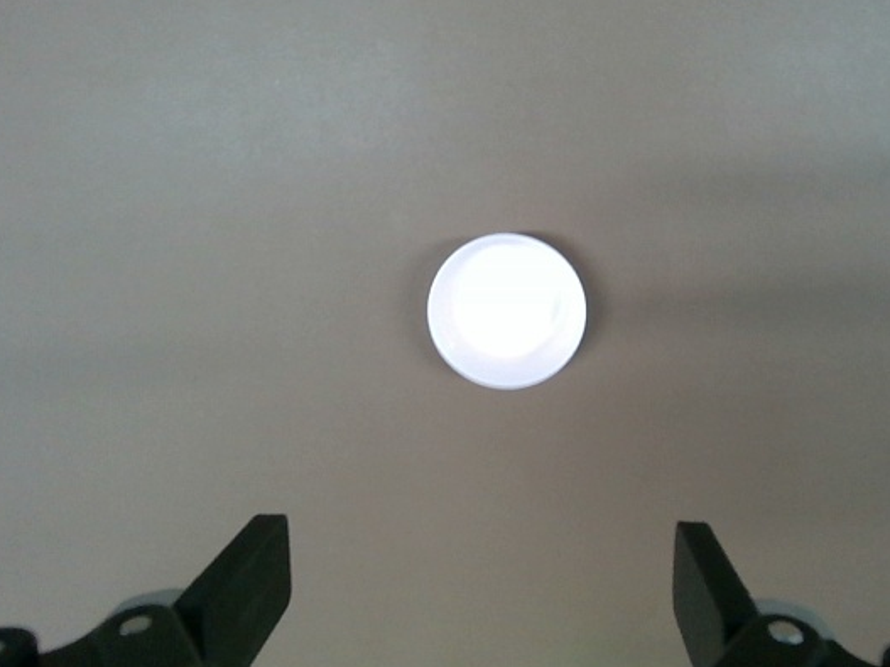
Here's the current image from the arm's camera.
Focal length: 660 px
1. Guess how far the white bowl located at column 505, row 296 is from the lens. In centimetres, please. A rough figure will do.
around 53 cm
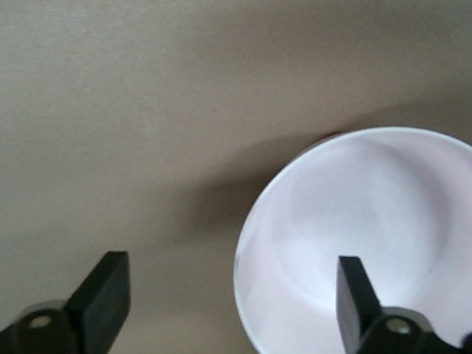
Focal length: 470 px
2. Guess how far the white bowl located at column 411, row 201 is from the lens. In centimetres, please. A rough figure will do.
around 22 cm
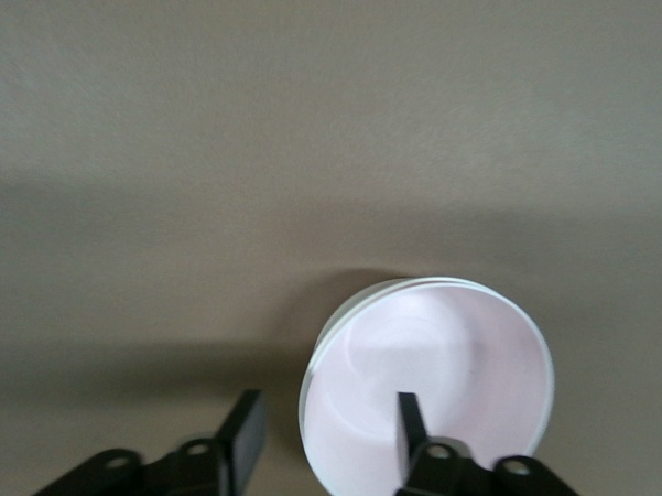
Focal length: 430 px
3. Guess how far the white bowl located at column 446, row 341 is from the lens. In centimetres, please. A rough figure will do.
around 22 cm
